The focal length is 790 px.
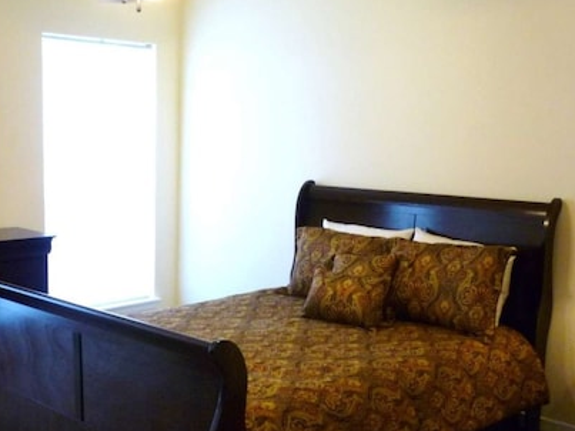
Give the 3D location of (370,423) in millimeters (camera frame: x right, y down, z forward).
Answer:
(307, 771, 2892)

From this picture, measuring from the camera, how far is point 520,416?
3953 millimetres

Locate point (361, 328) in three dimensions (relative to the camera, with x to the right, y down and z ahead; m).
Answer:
(0.35, 0.53, 3.68)

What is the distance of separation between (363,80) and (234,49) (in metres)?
1.10

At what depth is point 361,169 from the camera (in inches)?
188

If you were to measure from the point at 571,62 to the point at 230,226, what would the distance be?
8.33 ft

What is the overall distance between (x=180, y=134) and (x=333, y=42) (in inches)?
59.7

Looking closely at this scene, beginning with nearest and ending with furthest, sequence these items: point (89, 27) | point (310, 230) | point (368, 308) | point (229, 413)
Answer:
point (229, 413) < point (368, 308) < point (310, 230) < point (89, 27)

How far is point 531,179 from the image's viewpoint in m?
4.07

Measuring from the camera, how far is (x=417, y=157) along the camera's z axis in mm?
4514

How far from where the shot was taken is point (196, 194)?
5.77 metres

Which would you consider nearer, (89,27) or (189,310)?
(189,310)

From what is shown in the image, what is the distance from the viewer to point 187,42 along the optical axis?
18.8ft

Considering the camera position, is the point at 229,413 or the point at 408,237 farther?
the point at 408,237

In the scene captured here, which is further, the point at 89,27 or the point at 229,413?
the point at 89,27

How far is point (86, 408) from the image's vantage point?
2.87 meters

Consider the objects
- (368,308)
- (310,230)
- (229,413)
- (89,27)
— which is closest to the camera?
(229,413)

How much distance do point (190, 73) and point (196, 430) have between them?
12.1 ft

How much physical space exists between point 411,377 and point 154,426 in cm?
108

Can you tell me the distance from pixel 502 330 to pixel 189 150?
2842 millimetres

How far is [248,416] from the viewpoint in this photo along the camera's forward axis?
2.51 metres

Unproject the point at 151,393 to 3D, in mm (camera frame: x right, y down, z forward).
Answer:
(-457, 599, 2609)

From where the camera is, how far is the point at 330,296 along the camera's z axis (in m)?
3.79
